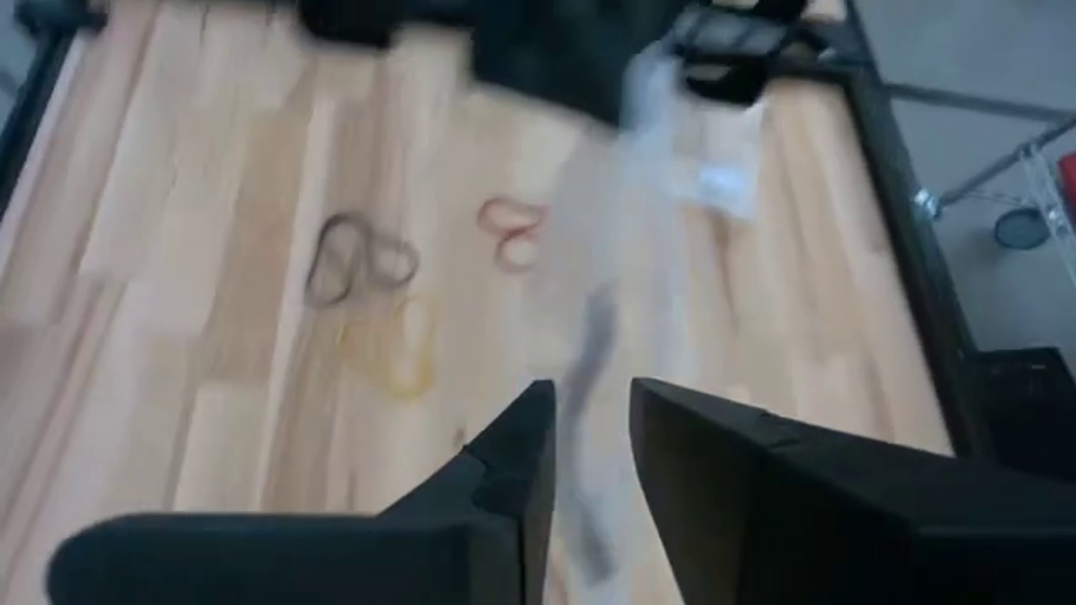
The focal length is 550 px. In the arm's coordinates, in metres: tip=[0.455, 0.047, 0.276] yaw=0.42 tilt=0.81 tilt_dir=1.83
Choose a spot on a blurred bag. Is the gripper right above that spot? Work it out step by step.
Blurred bag: pixel (631, 219)
Where the gripper would land: (483, 507)
Offset right in the picture ≈ 0.117 m
Offset up in the picture ≈ 0.238 m
Picture right, in the arm's axes = (cos(yaw), sin(yaw)) = (cos(0.42), sin(0.42)) = (0.913, 0.408)
Picture up, in the arm's axes = (-sin(yaw), cos(yaw)) = (-0.408, 0.913)
Move = offset right · picture right + offset up · picture up = 0.117 · (0.913, 0.408) + 0.238 · (-0.408, 0.913) = (0.010, 0.265) m
Goal = tip + move = (0.455, 0.047) + (0.010, 0.265) = (0.465, 0.312) m
Distance to move = √(0.010² + 0.265²) = 0.265 m
Lined up (within 0.02 m)? 0.265 ≥ 0.02, so no
